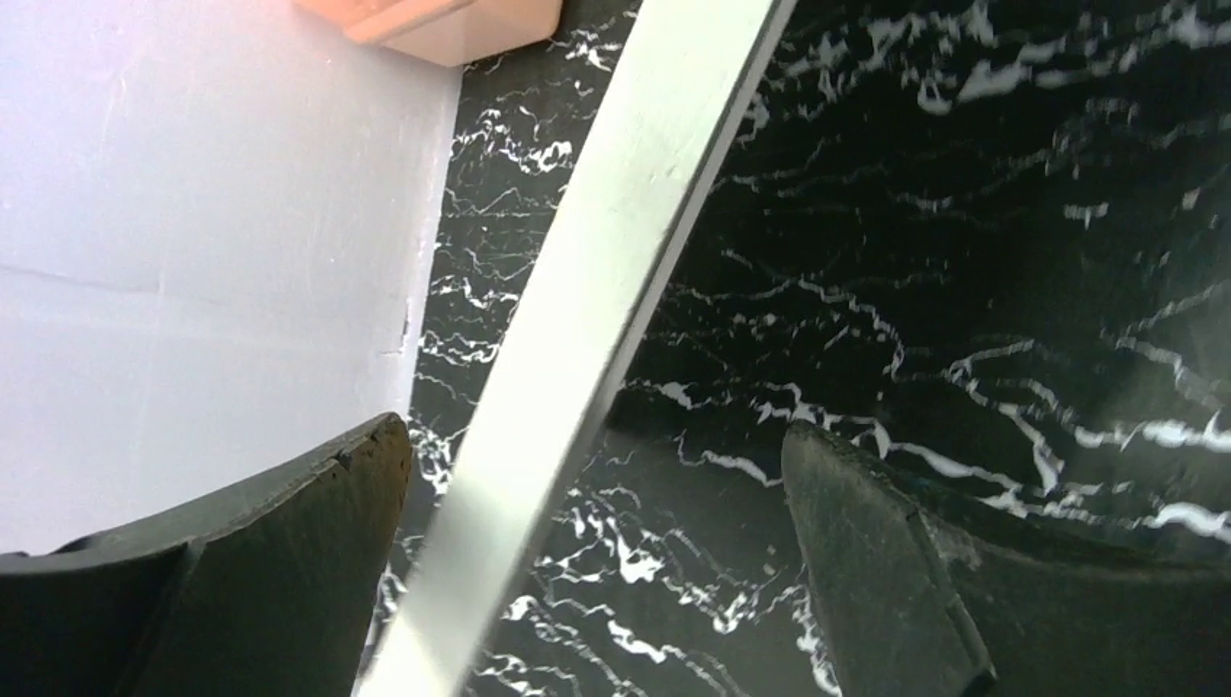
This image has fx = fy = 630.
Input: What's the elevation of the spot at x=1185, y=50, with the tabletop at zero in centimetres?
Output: 0.0cm
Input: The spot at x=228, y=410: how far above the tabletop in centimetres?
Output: 16.7cm
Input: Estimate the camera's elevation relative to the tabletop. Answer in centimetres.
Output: 34.7cm
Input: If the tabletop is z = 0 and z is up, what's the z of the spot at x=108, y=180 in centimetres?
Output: 28.0cm
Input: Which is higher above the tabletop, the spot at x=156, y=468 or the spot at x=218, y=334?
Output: the spot at x=156, y=468
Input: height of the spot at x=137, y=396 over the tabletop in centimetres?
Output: 24.0cm
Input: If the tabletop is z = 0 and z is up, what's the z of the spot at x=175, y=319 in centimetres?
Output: 22.0cm
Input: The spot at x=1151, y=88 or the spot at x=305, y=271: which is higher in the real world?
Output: the spot at x=305, y=271
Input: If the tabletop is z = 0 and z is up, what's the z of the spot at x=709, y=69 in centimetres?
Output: 26.3cm
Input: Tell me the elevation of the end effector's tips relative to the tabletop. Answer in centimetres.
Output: 24.0cm
